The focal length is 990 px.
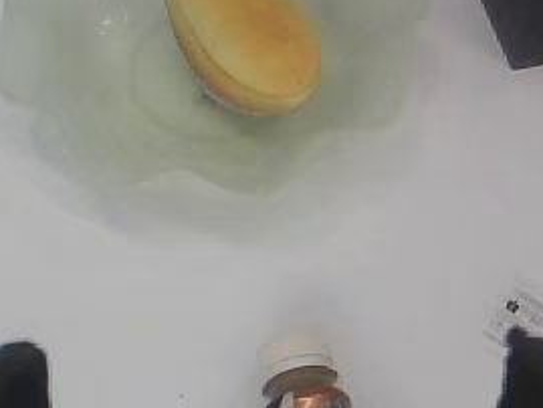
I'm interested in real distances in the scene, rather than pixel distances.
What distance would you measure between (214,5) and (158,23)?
7.8 centimetres

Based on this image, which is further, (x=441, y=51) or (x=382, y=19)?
(x=441, y=51)

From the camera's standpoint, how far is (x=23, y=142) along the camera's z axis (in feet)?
1.70

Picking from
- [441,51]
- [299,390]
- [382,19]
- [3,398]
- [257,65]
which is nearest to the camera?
[3,398]

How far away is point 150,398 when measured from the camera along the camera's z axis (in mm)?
450

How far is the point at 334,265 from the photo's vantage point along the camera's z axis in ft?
1.59

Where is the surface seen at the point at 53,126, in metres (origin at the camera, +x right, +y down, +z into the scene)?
(-0.116, -0.041, 0.524)

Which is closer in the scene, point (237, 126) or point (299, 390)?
point (299, 390)

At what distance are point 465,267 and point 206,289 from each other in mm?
126

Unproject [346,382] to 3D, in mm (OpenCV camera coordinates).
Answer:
(34, 81, 456)

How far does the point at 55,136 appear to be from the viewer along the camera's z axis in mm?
521

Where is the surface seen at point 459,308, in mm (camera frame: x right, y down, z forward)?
(89, 49, 475)

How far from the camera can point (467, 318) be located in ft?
1.55

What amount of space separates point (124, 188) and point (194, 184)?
0.04 m

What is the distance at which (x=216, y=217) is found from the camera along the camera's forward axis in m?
0.50

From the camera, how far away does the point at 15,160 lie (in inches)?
20.14

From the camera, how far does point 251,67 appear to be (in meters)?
0.47

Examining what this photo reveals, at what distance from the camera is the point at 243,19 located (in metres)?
0.48

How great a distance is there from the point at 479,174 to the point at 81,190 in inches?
8.02

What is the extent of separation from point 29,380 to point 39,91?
38.9 centimetres

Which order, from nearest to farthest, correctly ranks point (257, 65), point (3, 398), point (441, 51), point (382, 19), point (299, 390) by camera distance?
point (3, 398), point (299, 390), point (257, 65), point (382, 19), point (441, 51)

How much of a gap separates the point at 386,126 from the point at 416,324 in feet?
0.37

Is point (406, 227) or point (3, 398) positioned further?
point (406, 227)
